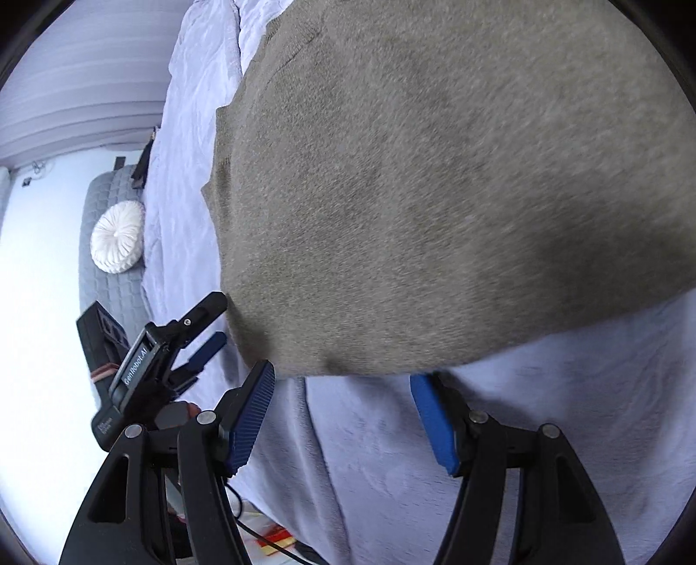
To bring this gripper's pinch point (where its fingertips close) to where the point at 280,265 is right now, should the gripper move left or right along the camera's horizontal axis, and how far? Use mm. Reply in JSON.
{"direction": "left", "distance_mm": 41}

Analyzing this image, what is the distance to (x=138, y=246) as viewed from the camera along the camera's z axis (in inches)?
38.39

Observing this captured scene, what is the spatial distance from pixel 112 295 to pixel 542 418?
57.07 inches

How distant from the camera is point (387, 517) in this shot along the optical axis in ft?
0.44

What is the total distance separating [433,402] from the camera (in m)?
0.09

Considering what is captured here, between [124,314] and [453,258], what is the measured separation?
4.452 ft

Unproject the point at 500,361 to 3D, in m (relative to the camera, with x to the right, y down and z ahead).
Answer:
(0.060, 0.024, 0.086)

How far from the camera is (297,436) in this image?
199 mm

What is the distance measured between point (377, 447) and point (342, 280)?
0.10 metres

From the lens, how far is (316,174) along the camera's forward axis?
0.451 ft

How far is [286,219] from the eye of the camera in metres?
0.16

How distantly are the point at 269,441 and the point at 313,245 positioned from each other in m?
0.21

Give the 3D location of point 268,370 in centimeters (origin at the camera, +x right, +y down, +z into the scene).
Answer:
(-3.4, 3.4, 11.8)

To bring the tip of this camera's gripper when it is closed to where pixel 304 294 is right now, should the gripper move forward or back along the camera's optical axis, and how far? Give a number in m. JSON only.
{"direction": "forward", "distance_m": 0.030}

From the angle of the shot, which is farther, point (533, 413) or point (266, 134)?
point (266, 134)

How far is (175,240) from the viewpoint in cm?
41.1

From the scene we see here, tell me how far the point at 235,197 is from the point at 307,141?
0.330 ft

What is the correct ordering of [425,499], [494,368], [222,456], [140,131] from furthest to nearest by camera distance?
[140,131] > [425,499] > [494,368] > [222,456]

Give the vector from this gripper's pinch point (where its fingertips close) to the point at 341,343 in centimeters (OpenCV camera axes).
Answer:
(-0.1, -1.1, 1.3)

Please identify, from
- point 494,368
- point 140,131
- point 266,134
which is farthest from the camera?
point 140,131

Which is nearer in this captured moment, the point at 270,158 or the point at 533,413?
the point at 533,413

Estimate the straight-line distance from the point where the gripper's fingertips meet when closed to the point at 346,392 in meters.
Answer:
0.03

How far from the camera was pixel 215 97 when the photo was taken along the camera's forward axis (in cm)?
26.3

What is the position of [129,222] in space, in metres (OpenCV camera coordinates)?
(-1.005, -0.354, 0.943)

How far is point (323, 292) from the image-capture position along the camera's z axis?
5.83 inches

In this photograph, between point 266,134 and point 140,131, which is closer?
point 266,134

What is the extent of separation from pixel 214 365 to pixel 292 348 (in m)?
0.23
